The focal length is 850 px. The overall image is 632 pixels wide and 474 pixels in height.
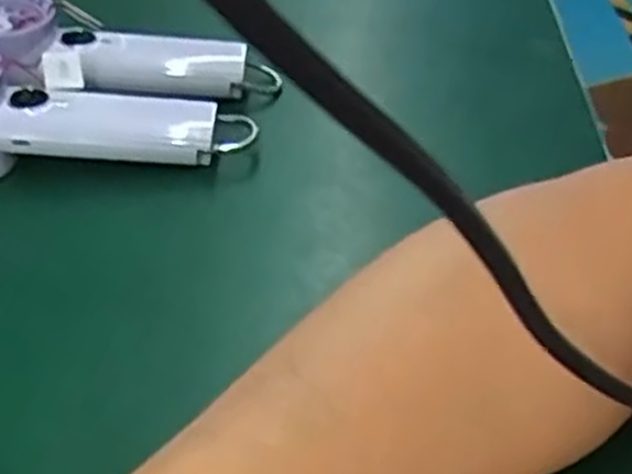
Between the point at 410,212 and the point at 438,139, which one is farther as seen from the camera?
the point at 438,139

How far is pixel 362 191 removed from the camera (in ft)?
1.519

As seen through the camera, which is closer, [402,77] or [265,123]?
[265,123]

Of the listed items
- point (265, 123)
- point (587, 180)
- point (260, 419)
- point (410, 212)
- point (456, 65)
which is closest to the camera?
point (260, 419)

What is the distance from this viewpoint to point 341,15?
2.062ft

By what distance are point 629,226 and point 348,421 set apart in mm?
126

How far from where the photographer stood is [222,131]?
1.592 feet

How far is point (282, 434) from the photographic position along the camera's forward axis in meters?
0.198

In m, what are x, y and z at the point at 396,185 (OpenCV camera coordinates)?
(0.045, -0.029, 0.463)

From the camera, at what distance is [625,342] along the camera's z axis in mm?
275

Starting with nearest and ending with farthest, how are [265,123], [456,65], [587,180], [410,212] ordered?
[587,180] → [410,212] → [265,123] → [456,65]

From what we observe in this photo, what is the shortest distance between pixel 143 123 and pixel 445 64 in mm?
229

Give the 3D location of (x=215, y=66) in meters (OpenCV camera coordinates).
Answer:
(-0.061, -0.104, 0.517)

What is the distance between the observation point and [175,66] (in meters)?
0.524

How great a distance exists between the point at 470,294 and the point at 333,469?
7.4 centimetres

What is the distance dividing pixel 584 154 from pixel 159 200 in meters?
0.301

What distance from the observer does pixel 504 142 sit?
0.615 meters

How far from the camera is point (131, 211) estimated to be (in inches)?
19.45

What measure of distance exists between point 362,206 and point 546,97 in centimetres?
19.7

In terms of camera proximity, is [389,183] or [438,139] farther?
[438,139]

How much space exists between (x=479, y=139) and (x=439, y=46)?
77 mm

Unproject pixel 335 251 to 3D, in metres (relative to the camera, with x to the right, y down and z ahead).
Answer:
(0.010, 0.007, 0.439)

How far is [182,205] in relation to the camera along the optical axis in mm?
492
